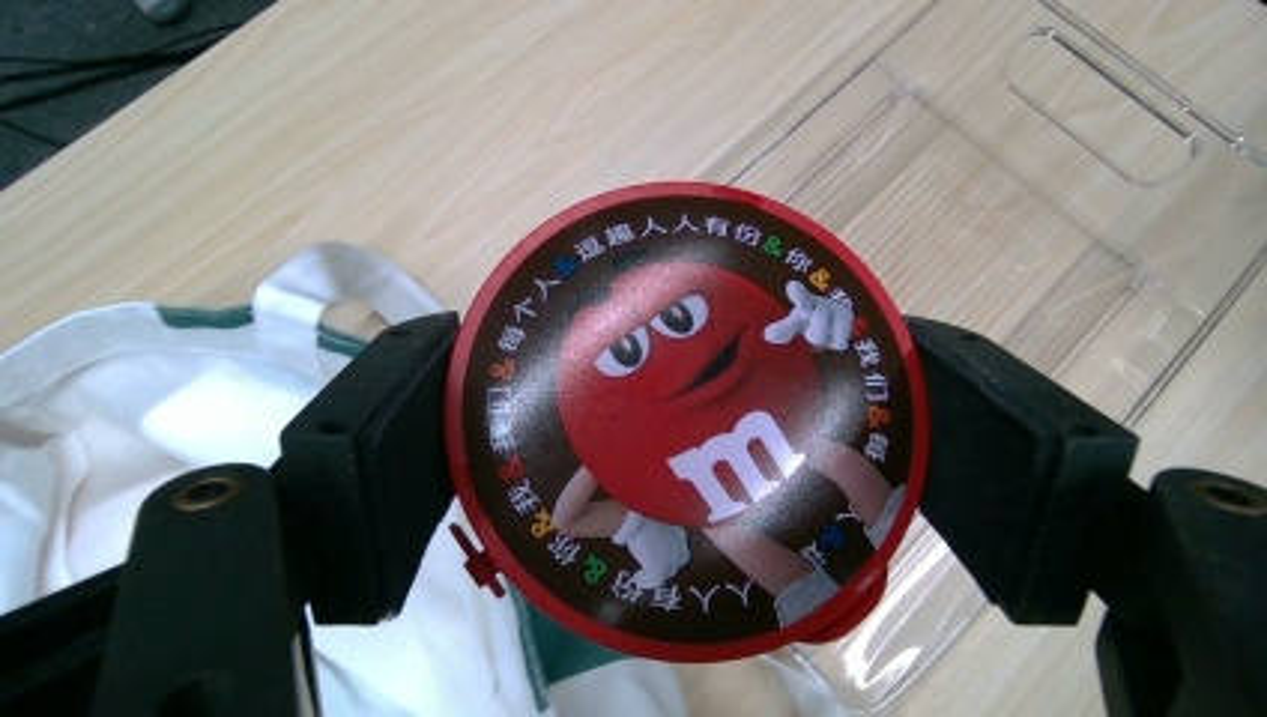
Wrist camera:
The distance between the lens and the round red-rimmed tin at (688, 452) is 7.9 cm.
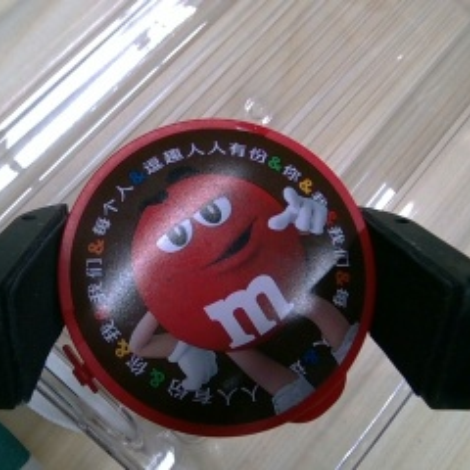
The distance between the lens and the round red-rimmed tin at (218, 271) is 7.8 cm.
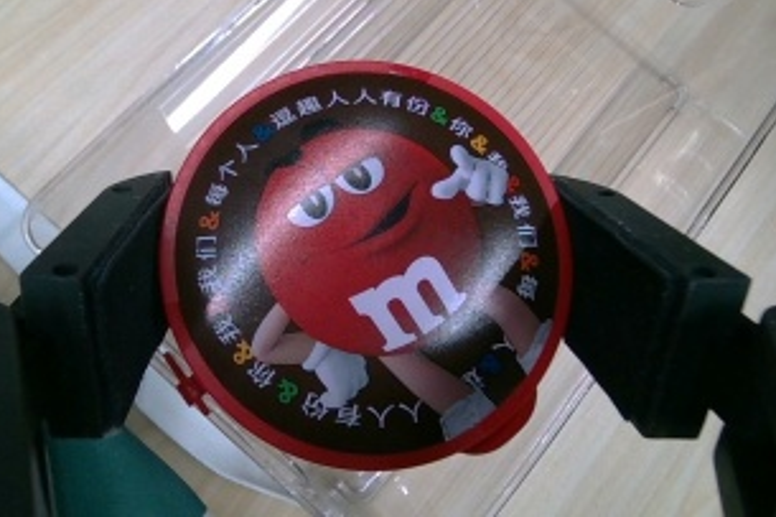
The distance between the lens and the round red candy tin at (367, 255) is 8.0 cm.
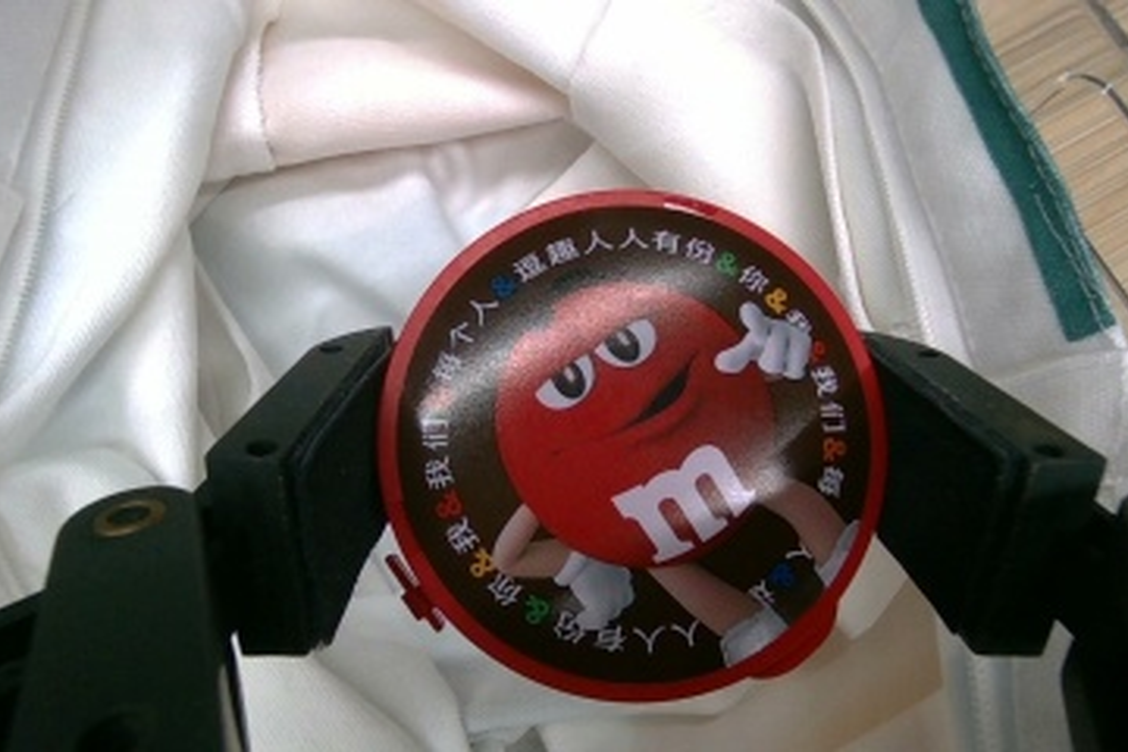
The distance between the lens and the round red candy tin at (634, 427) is 8.1 cm.
